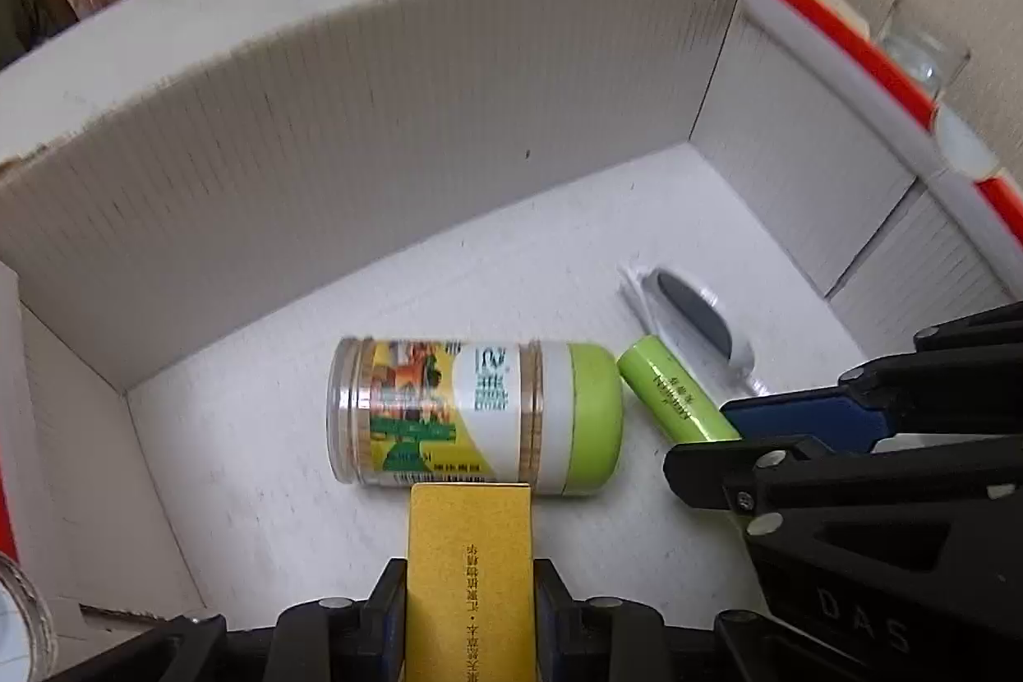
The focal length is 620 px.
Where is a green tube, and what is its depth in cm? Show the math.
Pixel: (688, 415)
Edge pixels: (655, 417), (696, 383)
Size in the image = √((696 − 655)² + (417 − 383)²) = 53 px
True size ≈ 1.5 cm
Distance = focal length × true size ÷ size in the image = 620 × 1.5 ÷ 53 = 17.5 cm
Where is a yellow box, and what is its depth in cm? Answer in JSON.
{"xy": [468, 667], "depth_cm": 12.6}
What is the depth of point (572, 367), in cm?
16.5
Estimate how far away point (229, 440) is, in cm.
20.4
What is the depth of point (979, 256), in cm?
14.3
